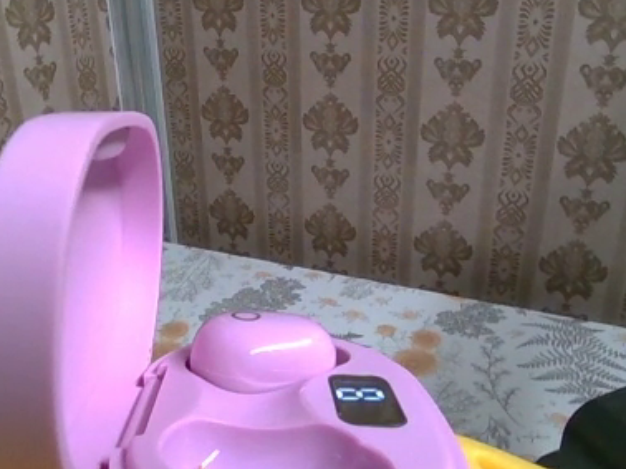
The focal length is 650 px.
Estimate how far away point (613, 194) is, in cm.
64.8
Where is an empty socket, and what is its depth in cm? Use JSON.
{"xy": [269, 458], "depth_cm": 7.3}
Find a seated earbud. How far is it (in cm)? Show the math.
Pixel: (252, 345)
Edge pixels: (191, 352), (335, 352)
Apparent size = 335 − 191 = 144 px
Actual size ≈ 2.0 cm
Depth = focal length × actual size ÷ apparent size = 650 × 2.0 ÷ 144 = 9.0 cm
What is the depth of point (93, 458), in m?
0.067
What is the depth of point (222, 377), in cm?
8.6
